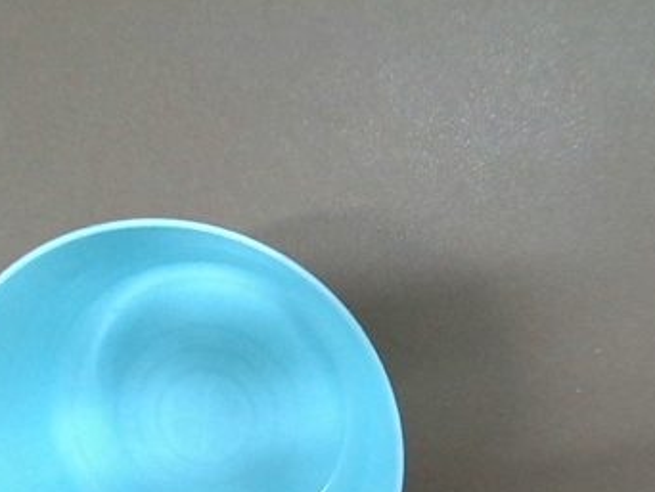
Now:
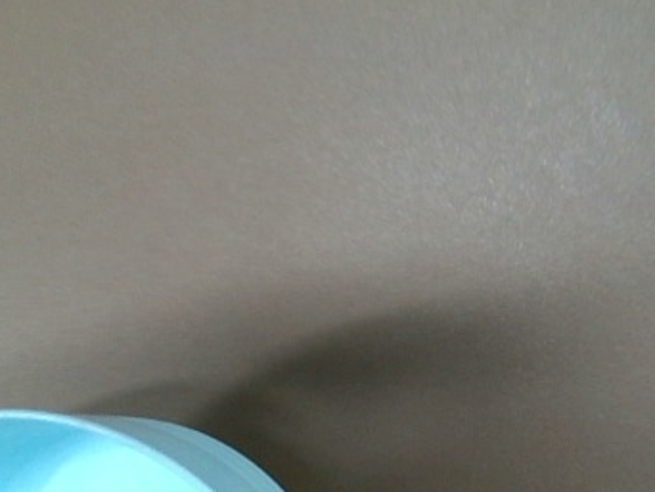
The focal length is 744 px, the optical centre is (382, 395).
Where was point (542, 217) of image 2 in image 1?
[582, 81]
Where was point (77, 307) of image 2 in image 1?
[121, 119]
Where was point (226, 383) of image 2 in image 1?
[262, 213]
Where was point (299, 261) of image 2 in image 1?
[349, 97]
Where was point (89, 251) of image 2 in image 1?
[139, 64]
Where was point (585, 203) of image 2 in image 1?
[622, 73]
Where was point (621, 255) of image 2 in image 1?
[649, 127]
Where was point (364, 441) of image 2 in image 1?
[390, 283]
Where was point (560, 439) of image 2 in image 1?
[573, 297]
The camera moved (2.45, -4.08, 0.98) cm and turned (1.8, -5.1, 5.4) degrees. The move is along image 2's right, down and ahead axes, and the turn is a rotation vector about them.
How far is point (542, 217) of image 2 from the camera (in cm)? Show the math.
Same point in image 1: (582, 81)
Lens distortion: small
Corrected for the turn = (582, 81) rotated by (-1.8, 5.1, -5.4) degrees = (621, 80)
Shift in y = 80 − 217 = -137 px
Pixels from centre = 80 − 395 = -315 px
Depth = (focal length × move down − pixels from centre × move ahead) / shift = (744 × (-4.08) − (-315) × 0.98) / (-137) = (-3035.52 − (-308.7)) / (-137) = -2726.82 / (-137) = 19.9 cm
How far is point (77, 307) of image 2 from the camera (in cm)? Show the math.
Same point in image 1: (121, 119)
Lens distortion: small
Corrected for the turn = (121, 119) rotated by (-1.8, 5.1, -5.4) degrees = (173, 174)
Shift in y = 174 − 307 = -133 px
Pixels from centre = 174 − 395 = -221 px
Depth = (focal length × move down − pixels from centre × move ahead) / shift = (744 × (-4.08) − (-221) × 0.98) / (-133) = (-3035.52 − (-216.58)) / (-133) = -2818.94 / (-133) = 21.2 cm
